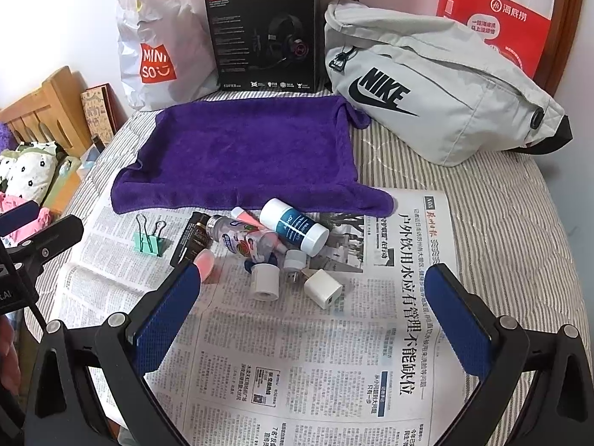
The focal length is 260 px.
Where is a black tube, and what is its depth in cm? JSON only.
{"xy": [190, 243], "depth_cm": 28.1}
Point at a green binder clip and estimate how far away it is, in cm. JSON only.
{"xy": [149, 240], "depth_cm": 28.3}
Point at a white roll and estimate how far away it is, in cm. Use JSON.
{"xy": [264, 281], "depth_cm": 24.4}
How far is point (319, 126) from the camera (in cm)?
43.6
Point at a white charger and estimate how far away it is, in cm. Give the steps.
Pixel: (323, 288)
Opposite edges: (308, 297), (328, 274)
Apparent size = sqrt((328 - 308)**2 + (297 - 274)**2) = 30 px
Real size ~ 3.0 cm
Depth = focal length * real size / apparent size = 260 * 3.0 / 30 = 26.0 cm
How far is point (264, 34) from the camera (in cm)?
42.9
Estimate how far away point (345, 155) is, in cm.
34.7
